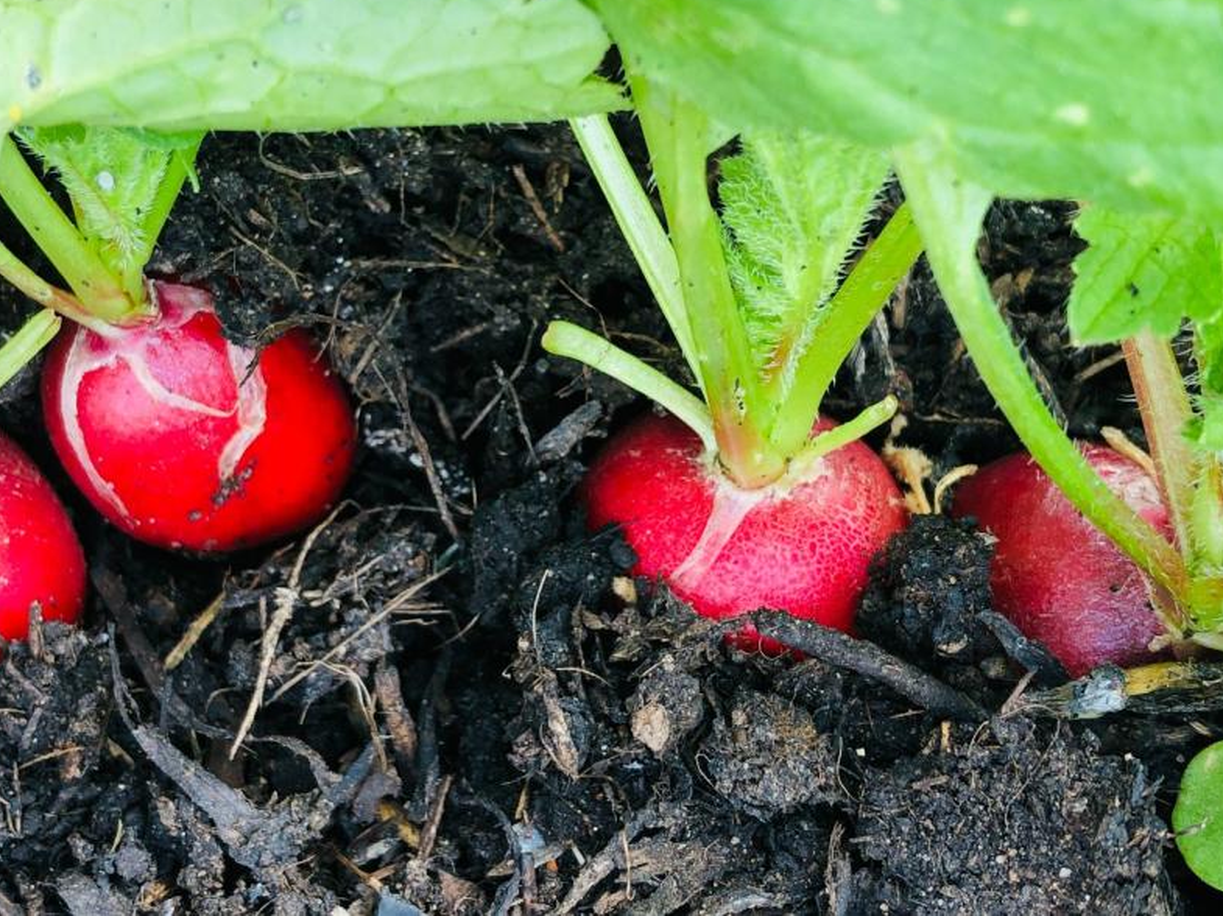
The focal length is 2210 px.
When you look at this photo, can you tell me which of the two, the radish stem near column 1010, row 373 or the point at column 497, row 259, is positioned farther away from the camera that took it?
a) the radish stem near column 1010, row 373 b) the point at column 497, row 259
Answer: b
Can you tell if the point at column 187, row 764 is more than 400 mm away from the camera?
a) No b) Yes
Answer: a
Which has more distance from the camera: the point at column 416, row 75 or the point at column 1013, row 670?
a) the point at column 416, row 75 b) the point at column 1013, row 670
Answer: b
Distance of the point at column 187, row 764 relative to the radish stem near column 1010, row 373?
a) 91 mm b) 135 mm
Answer: a
What is the distance between the point at column 416, row 75 and the point at column 1013, row 670, measured point to point?
a) 25 mm b) 14 mm c) 46 mm d) 83 mm
Answer: d
